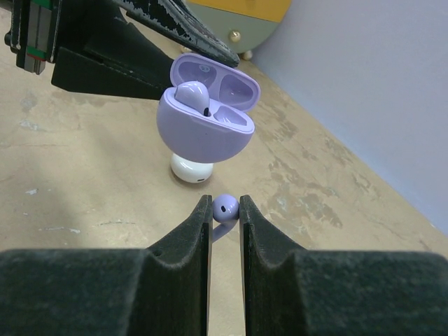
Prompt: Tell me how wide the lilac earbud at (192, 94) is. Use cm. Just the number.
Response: 1.6

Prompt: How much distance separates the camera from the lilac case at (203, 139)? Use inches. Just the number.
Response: 5.3

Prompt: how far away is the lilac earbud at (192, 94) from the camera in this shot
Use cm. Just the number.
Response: 12.6

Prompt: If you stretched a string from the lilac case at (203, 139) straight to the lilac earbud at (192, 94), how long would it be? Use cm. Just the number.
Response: 2.2

